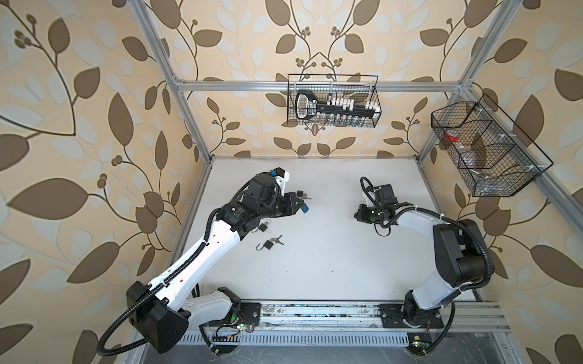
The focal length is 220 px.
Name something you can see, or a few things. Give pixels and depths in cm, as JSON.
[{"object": "black padlock front keys", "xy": [268, 244], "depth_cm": 91.5}, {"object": "red capped item", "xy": [451, 135], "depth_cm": 89.2}, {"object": "side wire basket", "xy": [491, 165], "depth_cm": 75.9}, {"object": "clear plastic bag", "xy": [485, 184], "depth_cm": 64.8}, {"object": "black socket set holder", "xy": [308, 105], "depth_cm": 85.8}, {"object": "back wire basket", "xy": [313, 100], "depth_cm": 84.0}]
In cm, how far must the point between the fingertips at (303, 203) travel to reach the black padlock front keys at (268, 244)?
29.5
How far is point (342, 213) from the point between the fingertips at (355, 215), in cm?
5.8
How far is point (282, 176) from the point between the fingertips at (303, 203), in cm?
12.2
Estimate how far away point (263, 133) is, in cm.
114.4
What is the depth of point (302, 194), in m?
1.08
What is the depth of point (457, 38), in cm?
81.3
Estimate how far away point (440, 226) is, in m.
0.50
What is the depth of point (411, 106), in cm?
103.2
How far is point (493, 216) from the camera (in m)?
0.81
